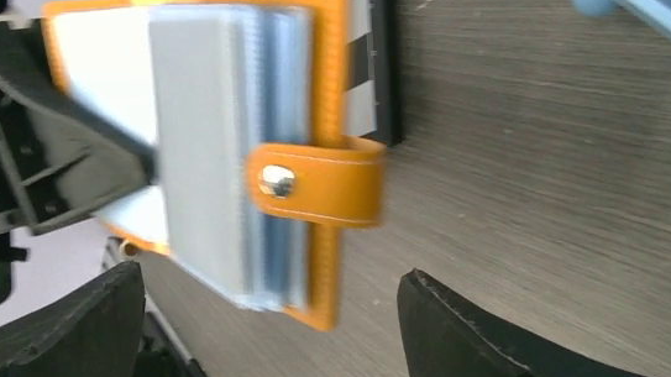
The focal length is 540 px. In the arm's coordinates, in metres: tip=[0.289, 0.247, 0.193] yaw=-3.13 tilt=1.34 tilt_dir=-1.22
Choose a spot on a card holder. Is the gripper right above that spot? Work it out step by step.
Card holder: at (334, 198)
Going straight down, the gripper lands at: (327, 282)
Error right in the picture ≈ 0.022 m
Error up in the picture ≈ 0.018 m
Picture right, in the arm's axes = (cos(yaw), sin(yaw)) = (cos(-3.13), sin(-3.13)) = (-1.000, -0.012)
Picture up, in the arm's axes = (-sin(yaw), cos(yaw)) = (0.012, -1.000)
Move = error right * picture right + error up * picture up = 0.022 * (-1.000, -0.012) + 0.018 * (0.012, -1.000) = (-0.022, -0.018) m
Target = tip + move = (0.289, 0.247) + (-0.022, -0.018) = (0.267, 0.229) m
Distance to move = sqrt((-0.022)^2 + (-0.018)^2) = 0.028 m
Lined up (within 0.02 m)? 0.028 >= 0.02, so no
